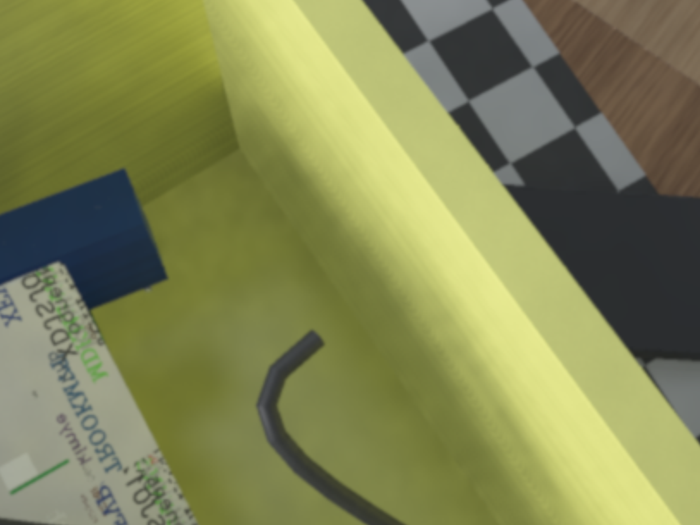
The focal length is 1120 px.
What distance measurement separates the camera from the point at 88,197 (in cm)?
34.7

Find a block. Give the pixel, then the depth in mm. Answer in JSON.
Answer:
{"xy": [14, 248], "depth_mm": 337}

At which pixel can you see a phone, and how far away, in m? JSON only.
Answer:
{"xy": [687, 271], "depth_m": 0.464}

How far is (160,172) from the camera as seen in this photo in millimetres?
461

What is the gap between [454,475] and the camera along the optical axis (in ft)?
1.47

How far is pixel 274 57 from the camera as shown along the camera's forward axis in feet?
1.05

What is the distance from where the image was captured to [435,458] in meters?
0.45

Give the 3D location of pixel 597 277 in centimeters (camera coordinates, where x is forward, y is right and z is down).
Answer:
(46.4, 10.3, 0.7)

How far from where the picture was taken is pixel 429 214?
265mm

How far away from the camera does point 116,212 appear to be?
340mm

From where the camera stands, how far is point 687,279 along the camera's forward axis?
463mm

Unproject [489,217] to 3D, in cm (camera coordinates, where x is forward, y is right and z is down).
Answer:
(24.8, 3.1, -1.0)
